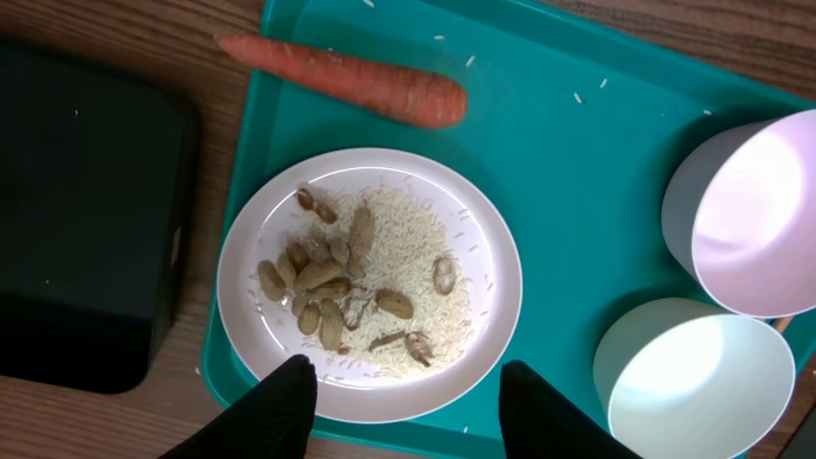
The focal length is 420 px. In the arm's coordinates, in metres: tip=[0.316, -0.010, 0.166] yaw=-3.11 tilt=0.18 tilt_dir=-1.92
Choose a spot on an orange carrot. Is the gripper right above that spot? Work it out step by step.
Orange carrot: at (415, 96)
Where the gripper would land: (389, 211)
Gap right in the picture ≈ 0.013 m
Gap up in the picture ≈ 0.066 m
Picture right, in the arm's axes = (cos(yaw), sin(yaw)) = (cos(-3.11), sin(-3.11)) = (-1.000, -0.032)
Picture up, in the arm's axes = (-sin(yaw), cos(yaw)) = (0.032, -1.000)
Move = gap right × picture right + gap up × picture up = 0.013 × (-1.000, -0.032) + 0.066 × (0.032, -1.000) = (-0.011, -0.066) m
Goal = tip + move = (0.316, -0.010) + (-0.011, -0.066) = (0.305, -0.076) m
Distance to move = √((-0.011)² + (-0.066)²) = 0.067 m
Lined up (within 0.02 m)? 0.067 ≥ 0.02, so no
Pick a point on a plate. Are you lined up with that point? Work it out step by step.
Plate: at (347, 171)
Where the gripper would land: (389, 211)
Gap right in the picture ≈ -0.024 m
Gap up in the picture ≈ 0.024 m
Picture right, in the arm's axes = (cos(yaw), sin(yaw)) = (cos(-3.11), sin(-3.11)) = (-1.000, -0.032)
Picture up, in the arm's axes = (-sin(yaw), cos(yaw)) = (0.032, -1.000)
Move = gap right × picture right + gap up × picture up = -0.024 × (-1.000, -0.032) + 0.024 × (0.032, -1.000) = (0.025, -0.023) m
Goal = tip + move = (0.316, -0.010) + (0.025, -0.023) = (0.341, -0.033) m
Distance to move = √(0.025² + (-0.023)²) = 0.034 m
Lined up (within 0.02 m)? 0.034 ≥ 0.02, so no
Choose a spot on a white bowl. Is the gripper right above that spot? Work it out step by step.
White bowl: at (741, 193)
Where the gripper would land: (389, 211)
Gap right in the picture ≈ 0.227 m
Gap up in the picture ≈ 0.010 m
Picture right, in the arm's axes = (cos(yaw), sin(yaw)) = (cos(-3.11), sin(-3.11)) = (-1.000, -0.032)
Picture up, in the arm's axes = (-sin(yaw), cos(yaw)) = (0.032, -1.000)
Move = gap right × picture right + gap up × picture up = 0.227 × (-1.000, -0.032) + 0.010 × (0.032, -1.000) = (-0.227, -0.017) m
Goal = tip + move = (0.316, -0.010) + (-0.227, -0.017) = (0.089, -0.027) m
Distance to move = √((-0.227)² + (-0.017)²) = 0.228 m
Lined up (within 0.02 m)? 0.228 ≥ 0.02, so no
